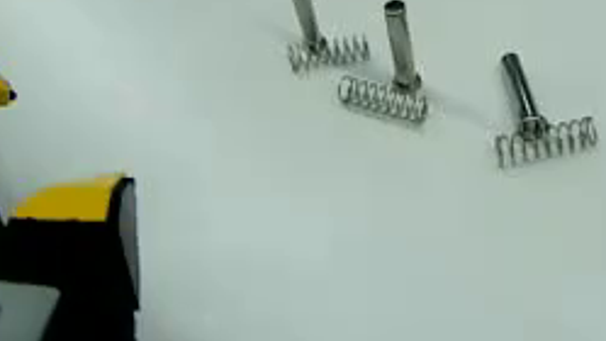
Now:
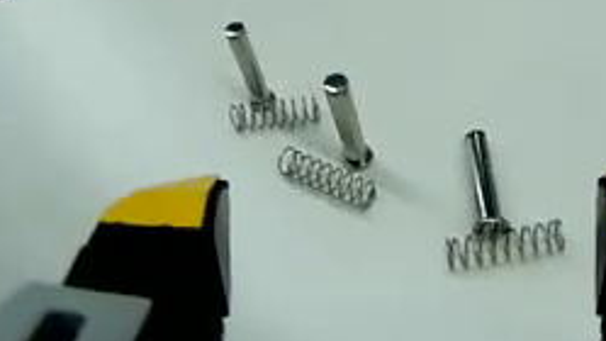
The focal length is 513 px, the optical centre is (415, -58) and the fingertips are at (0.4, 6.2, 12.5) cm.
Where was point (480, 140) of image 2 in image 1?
[514, 61]
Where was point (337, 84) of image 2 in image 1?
[395, 8]
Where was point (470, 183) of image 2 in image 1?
[510, 96]
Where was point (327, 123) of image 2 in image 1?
[379, 53]
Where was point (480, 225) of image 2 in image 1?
[524, 123]
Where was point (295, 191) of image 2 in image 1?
[354, 114]
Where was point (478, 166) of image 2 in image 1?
[515, 82]
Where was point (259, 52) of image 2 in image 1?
[312, 0]
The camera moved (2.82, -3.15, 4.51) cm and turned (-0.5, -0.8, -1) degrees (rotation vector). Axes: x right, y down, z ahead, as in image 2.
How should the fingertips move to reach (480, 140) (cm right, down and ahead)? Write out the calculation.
Same point in image 1: (514, 61)
Lens distortion: too large to triangulate
Estimated depth ≈ 24.0 cm
Right of the camera ≈ 3.2 cm
Down from the camera ≈ 9.9 cm
Offset = (right, down, depth) - fingertips = (3.2, 9.9, 24.0) - (0.4, 6.2, 12.5) = (2.8, 3.7, 11.5) cm
Between the fingers? no
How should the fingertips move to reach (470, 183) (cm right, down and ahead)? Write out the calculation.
Same point in image 1: (510, 96)
Lens distortion: too large to triangulate
Estimated depth ≈ 22.9 cm
Right of the camera ≈ 2.7 cm
Down from the camera ≈ 11.7 cm
Offset = (right, down, depth) - fingertips = (2.7, 11.7, 22.9) - (0.4, 6.2, 12.5) = (2.3, 5.5, 10.4) cm
Between the fingers? no
